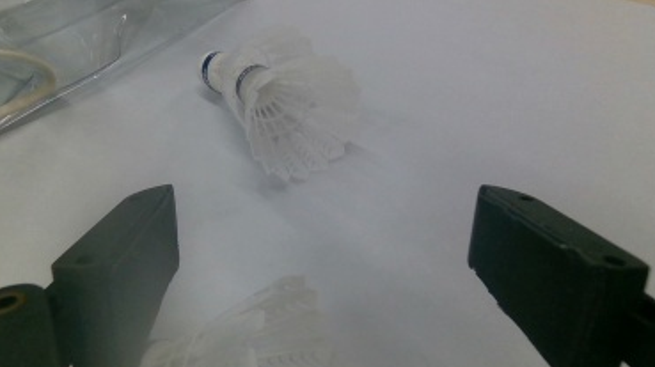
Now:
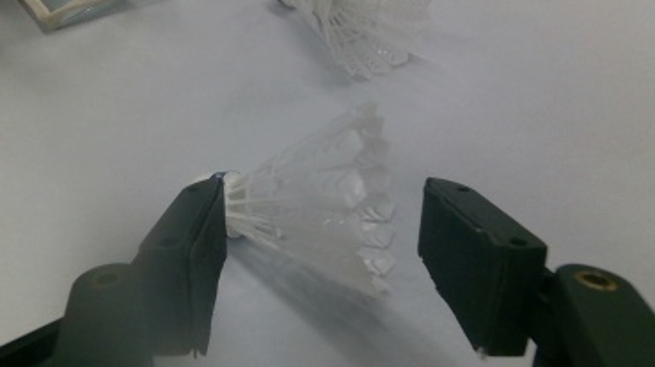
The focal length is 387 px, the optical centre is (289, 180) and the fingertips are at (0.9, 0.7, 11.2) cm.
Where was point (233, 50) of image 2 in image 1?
[165, 151]
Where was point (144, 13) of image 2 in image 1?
[77, 111]
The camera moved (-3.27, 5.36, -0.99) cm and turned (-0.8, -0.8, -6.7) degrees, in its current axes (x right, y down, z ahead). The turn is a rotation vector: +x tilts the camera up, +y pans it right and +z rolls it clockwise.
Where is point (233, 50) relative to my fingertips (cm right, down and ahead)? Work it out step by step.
In image 1: (165, 151)
Lens distortion: small
Without the rotation = (165, 151) rotated by (0.8, 0.8, 6.7) degrees = (175, 132)
Parallax in y = 132 - 50 = 82 px
Pixels from centre = 132 - 180 = -48 px
Depth = (focal length · move down - pixels from centre · move ahead) / parallax = (387 · 5.36 - (-48) · (-0.99)) / 82 = (2074.32 - 47.52) / 82 = 2026.8 / 82 = 24.7 cm
Right of the camera = (x - centre x) · depth / focal length = (233 - 289) · 24.7 / 387 = -3.6 cm
Down from the camera = (y - centre y) · depth / focal length = (50 - 180) · 24.7 / 387 = -8.3 cm
From the fingertips = (right, down, depth) - fingertips = (-3.6, -8.3, 24.7) - (0.9, 0.7, 11.2) = (-4.5, -9.0, 13.5) cm
If I closed now, would that point be between the fingertips? no
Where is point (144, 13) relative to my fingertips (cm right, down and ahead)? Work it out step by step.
In image 1: (77, 111)
Lens distortion: small
Without the rotation = (77, 111) rotated by (0.8, 0.8, 6.7) degrees = (93, 82)
Parallax in y = 82 - 13 = 69 px
Pixels from centre = 82 - 180 = -98 px
Depth = (focal length · move down - pixels from centre · move ahead) / parallax = (387 · 5.36 - (-98) · (-0.99)) / 69 = (2074.32 - 97.02) / 69 = 1977.3 / 69 = 28.7 cm
Right of the camera = (x - centre x) · depth / focal length = (144 - 289) · 28.7 / 387 = -10.8 cm
Down from the camera = (y - centre y) · depth / focal length = (13 - 180) · 28.7 / 387 = -12.4 cm
From the fingertips = (right, down, depth) - fingertips = (-10.8, -12.4, 28.7) - (0.9, 0.7, 11.2) = (-11.7, -13.1, 17.5) cm
If I closed now, would that point be between the fingertips? no
